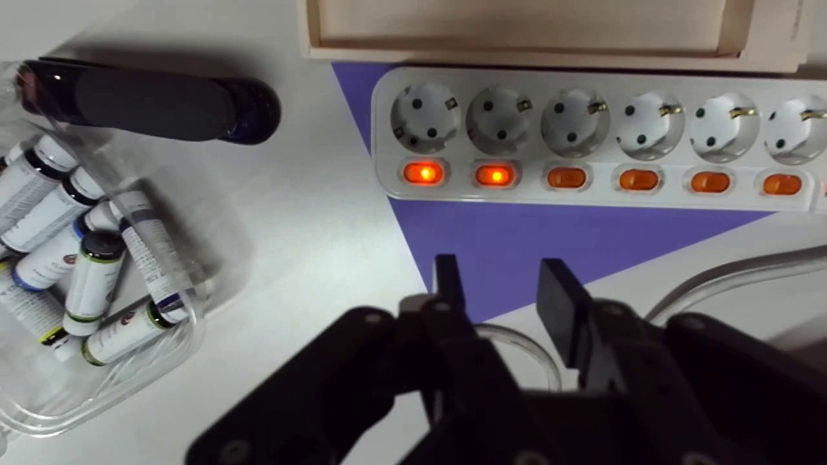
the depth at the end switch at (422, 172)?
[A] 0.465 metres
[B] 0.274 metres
B
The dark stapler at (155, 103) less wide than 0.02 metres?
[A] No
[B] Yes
A
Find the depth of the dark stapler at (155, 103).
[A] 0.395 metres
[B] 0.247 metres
B
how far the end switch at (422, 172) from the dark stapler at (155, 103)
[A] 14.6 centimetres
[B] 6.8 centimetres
A
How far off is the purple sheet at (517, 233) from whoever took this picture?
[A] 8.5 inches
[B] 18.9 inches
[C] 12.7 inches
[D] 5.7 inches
C
